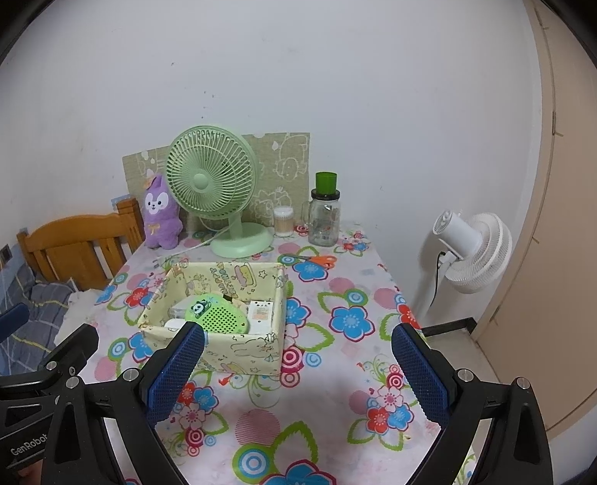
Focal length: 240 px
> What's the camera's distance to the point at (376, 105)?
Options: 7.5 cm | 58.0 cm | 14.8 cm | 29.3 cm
58.0 cm
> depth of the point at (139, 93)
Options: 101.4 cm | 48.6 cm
48.6 cm
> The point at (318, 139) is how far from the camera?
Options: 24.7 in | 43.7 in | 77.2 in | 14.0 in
24.7 in
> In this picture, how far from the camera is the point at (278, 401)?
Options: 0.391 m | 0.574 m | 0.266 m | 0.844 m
0.266 m
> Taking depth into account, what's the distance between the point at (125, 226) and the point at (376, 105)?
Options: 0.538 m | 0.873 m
0.873 m
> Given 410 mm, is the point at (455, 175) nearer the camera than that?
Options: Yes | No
No
